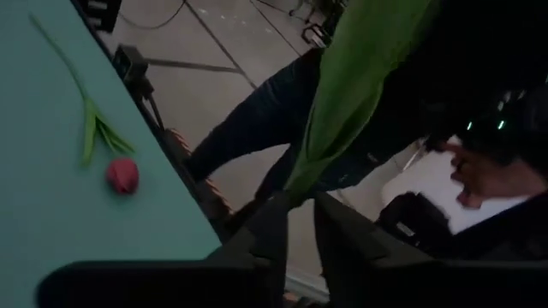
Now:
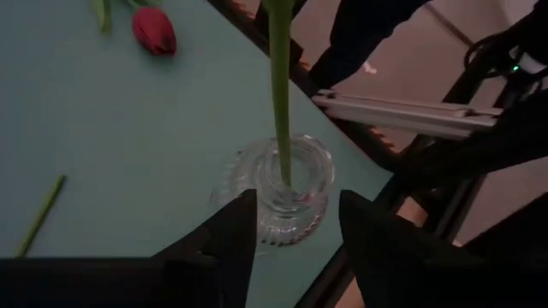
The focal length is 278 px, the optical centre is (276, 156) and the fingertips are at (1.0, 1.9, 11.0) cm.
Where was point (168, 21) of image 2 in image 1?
[137, 172]
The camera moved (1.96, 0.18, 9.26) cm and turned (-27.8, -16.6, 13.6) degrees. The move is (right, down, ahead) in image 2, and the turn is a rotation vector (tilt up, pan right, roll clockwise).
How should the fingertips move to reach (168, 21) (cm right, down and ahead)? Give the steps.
Match in image 1: (137, 172)
Lens distortion: small
Corrected for the turn = (137, 172) rotated by (27.8, 16.6, -13.6) degrees = (213, 59)
Shift in x = 213 − 168 = 45 px
Pixels from centre = 213 − 276 = -63 px
Depth = (focal length × move right − pixels from centre × move ahead) / shift = (278 × 1.96 − (-63) × 9.26) / 45 = (544.88 − (-583.38)) / 45 = 1128.26 / 45 = 25.1 cm
Right of the camera = (x − centre x) × depth / focal length = (168 − 276) × 25.1 / 278 = -9.8 cm
Down from the camera = (y − centre y) × depth / focal length = (21 − 156) × 25.1 / 278 = -12.2 cm
From the fingertips = (right, down, depth) − fingertips = (-9.8, -12.2, 25.1) − (1.0, 1.9, 11.0) = (-10.8, -14.1, 14.1) cm
Between the fingers? no
